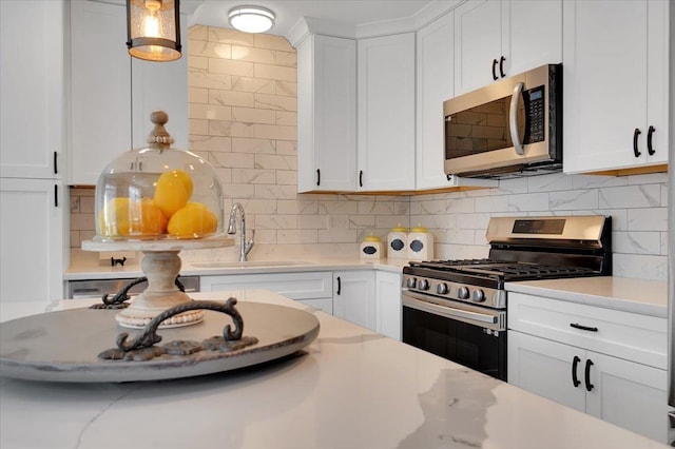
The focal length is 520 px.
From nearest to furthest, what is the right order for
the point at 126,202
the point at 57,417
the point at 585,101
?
the point at 57,417 < the point at 126,202 < the point at 585,101

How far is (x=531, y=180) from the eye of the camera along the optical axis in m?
2.96

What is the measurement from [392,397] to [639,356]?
4.38ft

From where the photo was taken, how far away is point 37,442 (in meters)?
0.57

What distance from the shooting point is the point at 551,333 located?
2.01 meters

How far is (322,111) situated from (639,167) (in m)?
2.03

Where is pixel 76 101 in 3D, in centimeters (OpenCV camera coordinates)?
(-146, -69, 291)

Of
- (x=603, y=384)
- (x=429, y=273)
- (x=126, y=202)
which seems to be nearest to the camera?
(x=126, y=202)

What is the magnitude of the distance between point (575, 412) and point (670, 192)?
835mm

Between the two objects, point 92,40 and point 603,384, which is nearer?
point 603,384

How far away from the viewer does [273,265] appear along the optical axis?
3.61m

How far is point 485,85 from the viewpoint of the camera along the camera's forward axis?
2.84 m

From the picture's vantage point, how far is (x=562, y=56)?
2371 millimetres

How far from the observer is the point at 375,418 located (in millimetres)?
634

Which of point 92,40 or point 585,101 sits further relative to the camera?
point 92,40

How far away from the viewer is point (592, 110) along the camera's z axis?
87.4 inches

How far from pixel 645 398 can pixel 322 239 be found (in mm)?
2523

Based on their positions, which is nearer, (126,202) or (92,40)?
(126,202)

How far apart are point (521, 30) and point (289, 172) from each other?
72.6 inches

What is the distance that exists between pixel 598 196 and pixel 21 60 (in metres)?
2.96

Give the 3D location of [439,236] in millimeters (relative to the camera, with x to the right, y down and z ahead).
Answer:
(736, 88, 3777)

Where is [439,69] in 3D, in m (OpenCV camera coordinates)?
(0.63, -0.97, 3.24)

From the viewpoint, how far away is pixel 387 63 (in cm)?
355
